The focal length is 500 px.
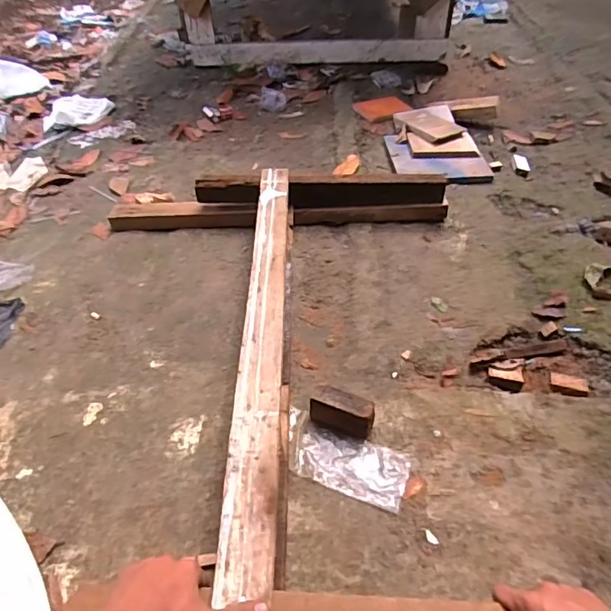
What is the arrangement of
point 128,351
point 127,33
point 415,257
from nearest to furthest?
point 128,351 → point 415,257 → point 127,33

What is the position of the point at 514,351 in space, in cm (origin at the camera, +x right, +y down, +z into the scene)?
(38.6, 8.4, 92.8)

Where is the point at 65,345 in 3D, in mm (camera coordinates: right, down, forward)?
(-461, 78, 964)

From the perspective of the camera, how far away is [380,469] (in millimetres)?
747

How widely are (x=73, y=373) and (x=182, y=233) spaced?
1.440ft

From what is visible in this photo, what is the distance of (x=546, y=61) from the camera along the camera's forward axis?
73.03 inches

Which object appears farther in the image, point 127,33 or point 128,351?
point 127,33

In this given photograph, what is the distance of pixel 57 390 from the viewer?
34.80 inches

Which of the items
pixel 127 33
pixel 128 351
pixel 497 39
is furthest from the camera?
pixel 127 33

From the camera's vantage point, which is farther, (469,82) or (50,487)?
(469,82)

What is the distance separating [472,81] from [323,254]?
1115 millimetres

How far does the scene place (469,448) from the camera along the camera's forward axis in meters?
0.775

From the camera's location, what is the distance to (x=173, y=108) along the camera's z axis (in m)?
1.713

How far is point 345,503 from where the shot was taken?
0.724 meters

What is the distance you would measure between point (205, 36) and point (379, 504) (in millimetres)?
1748

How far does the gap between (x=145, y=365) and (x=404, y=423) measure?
18.31 inches

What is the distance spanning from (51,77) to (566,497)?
211.8cm

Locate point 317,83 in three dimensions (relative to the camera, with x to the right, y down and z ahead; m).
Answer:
(0.044, -0.789, 1.782)

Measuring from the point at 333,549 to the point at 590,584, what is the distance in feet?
1.064

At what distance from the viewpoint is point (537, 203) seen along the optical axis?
123.5cm

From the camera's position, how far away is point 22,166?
143.5cm

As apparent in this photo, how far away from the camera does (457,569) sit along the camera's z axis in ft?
2.158

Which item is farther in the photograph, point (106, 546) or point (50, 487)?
point (50, 487)
